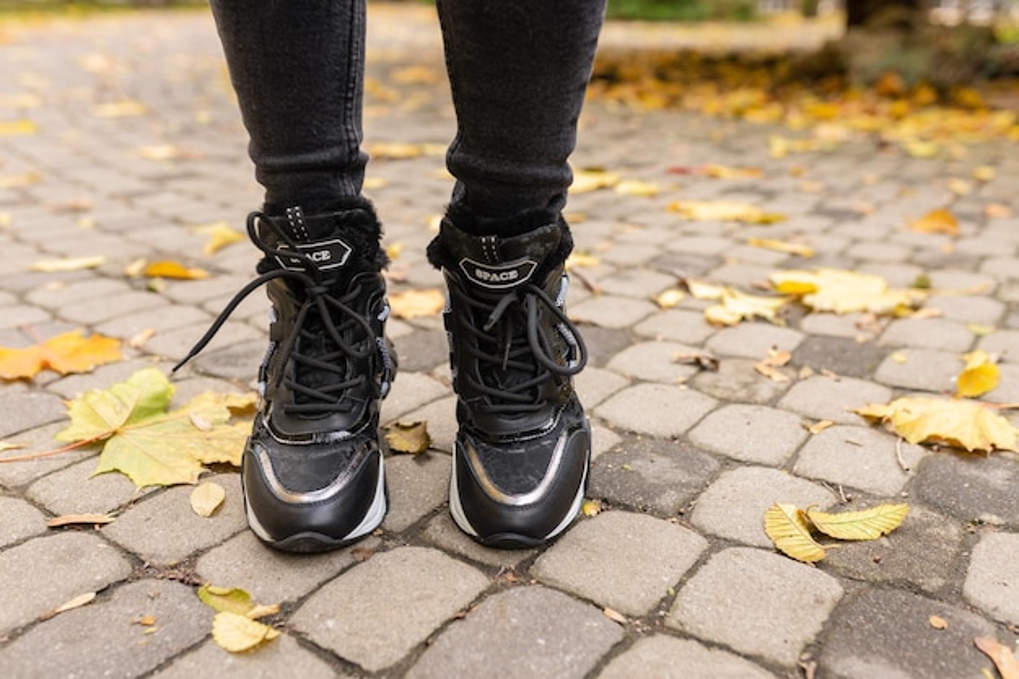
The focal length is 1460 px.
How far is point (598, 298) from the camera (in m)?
1.478
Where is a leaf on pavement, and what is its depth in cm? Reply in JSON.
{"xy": [153, 430], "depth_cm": 112.3}
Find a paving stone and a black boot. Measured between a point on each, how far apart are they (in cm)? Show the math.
Paving stone: pixel (373, 611), depth ~ 91.7 cm
Black boot: pixel (319, 380), depth ~ 101.4 cm
Difference in the image plane ~ 15.0 cm
Depth difference = 101.4 - 91.7 = 9.7 cm
Straight-line distance = sqrt(difference in the image plane**2 + depth difference**2) = sqrt(15.0**2 + 9.7**2) = 17.9 cm
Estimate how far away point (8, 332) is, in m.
1.354
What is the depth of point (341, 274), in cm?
101.3
